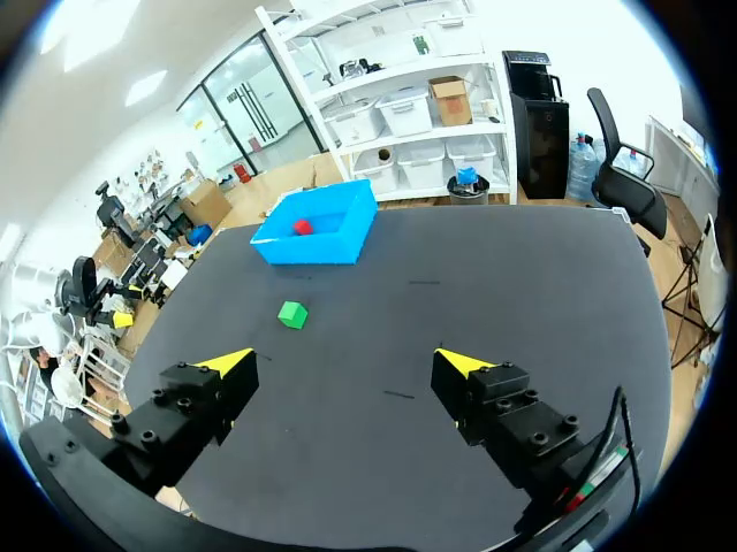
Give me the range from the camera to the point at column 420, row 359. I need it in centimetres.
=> About 26.6cm
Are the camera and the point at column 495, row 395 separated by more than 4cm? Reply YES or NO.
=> YES
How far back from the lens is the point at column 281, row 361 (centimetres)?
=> About 33.4cm
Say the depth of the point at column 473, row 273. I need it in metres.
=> About 0.315m
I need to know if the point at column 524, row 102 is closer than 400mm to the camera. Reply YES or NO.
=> NO
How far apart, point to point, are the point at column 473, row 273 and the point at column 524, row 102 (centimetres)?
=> About 135.2cm
